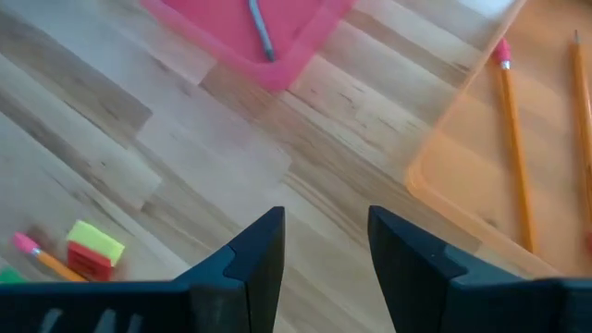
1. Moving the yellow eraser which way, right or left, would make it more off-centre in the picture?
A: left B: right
A
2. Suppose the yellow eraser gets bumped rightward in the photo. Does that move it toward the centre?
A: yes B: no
A
